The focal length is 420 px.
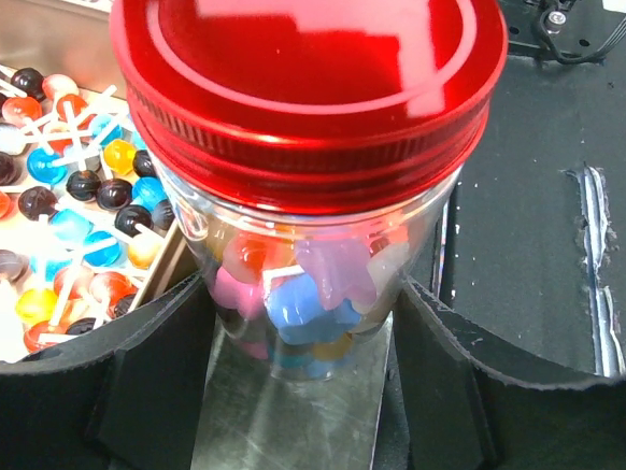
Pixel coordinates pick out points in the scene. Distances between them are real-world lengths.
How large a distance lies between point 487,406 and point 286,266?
0.040 metres

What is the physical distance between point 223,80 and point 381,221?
1.25 inches

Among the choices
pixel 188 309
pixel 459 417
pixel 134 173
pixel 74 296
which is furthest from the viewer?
pixel 134 173

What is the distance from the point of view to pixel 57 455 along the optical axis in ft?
0.207

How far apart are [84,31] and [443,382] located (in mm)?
189

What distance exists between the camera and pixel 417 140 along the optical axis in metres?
0.054

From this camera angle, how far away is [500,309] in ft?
0.567

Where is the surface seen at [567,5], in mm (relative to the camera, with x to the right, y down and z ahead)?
(151, -136, 242)

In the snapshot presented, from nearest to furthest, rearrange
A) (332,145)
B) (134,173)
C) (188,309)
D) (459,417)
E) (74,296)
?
(332,145) < (459,417) < (188,309) < (74,296) < (134,173)

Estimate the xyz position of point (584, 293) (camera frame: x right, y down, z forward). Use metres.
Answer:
(0.116, 0.025, 0.176)

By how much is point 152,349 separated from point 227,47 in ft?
0.205

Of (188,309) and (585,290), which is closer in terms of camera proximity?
(188,309)

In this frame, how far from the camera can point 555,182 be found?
0.199 m

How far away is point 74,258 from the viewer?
165mm

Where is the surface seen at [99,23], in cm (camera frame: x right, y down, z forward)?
(-8.5, -8.4, 16.7)

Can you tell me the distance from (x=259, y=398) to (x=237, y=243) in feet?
0.332

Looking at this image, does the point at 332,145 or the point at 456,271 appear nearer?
the point at 332,145

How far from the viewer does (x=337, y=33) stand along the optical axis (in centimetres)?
6.4

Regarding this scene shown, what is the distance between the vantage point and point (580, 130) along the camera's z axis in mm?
212

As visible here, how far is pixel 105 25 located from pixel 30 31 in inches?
1.88

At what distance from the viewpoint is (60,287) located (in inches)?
6.32

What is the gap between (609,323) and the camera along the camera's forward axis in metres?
0.170
